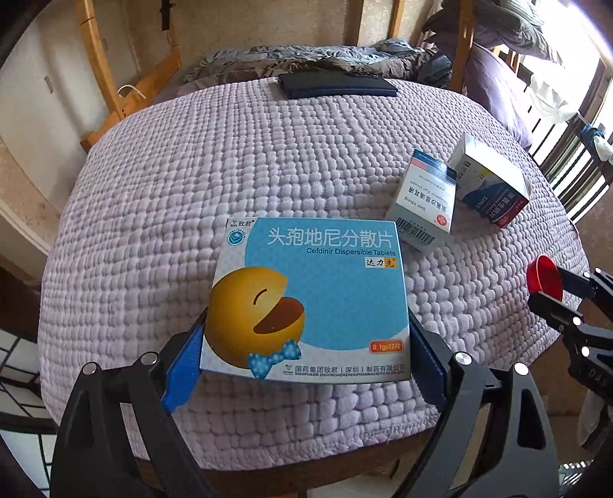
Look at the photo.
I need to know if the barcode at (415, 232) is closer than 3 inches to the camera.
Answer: No
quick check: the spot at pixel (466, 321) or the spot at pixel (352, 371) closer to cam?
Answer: The spot at pixel (352, 371)
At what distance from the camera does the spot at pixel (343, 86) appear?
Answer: 9.8 inches
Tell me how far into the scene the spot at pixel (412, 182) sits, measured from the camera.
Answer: 5.6 inches
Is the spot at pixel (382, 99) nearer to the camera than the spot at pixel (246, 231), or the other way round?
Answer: The spot at pixel (246, 231)
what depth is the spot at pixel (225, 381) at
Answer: 4.4 inches
